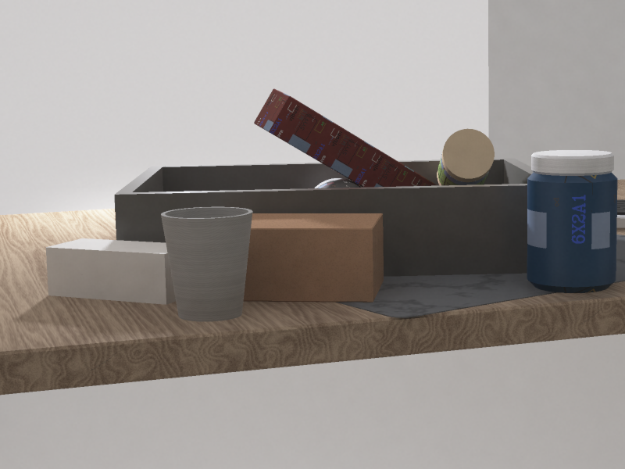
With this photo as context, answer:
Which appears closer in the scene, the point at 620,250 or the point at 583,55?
the point at 620,250

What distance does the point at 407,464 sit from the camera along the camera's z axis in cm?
298.6

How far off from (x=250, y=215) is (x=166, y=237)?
62 mm

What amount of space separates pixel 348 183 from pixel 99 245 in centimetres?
27.0

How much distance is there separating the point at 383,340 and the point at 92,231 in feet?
1.837

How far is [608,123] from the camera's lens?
18.006 ft

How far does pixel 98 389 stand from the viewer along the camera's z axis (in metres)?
3.716

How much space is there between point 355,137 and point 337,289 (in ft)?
0.842

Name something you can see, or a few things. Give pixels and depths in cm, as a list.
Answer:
- bottle [466,159]: 115.1 cm
- cup [208,260]: 88.5 cm

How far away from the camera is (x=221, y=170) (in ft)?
4.233

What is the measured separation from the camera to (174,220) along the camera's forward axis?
0.884 m

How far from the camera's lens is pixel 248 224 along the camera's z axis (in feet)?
2.952

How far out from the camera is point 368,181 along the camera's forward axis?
1.187m

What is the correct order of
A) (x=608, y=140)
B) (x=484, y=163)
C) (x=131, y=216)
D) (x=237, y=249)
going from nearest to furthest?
(x=237, y=249), (x=131, y=216), (x=484, y=163), (x=608, y=140)

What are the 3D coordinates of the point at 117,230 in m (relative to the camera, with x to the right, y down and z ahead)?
(-0.164, -0.004, 1.049)

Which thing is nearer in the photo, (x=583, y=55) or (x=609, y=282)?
(x=609, y=282)

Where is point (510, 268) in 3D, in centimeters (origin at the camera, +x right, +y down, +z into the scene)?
(16.8, 2.9, 105.7)

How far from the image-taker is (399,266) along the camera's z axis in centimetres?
105.6
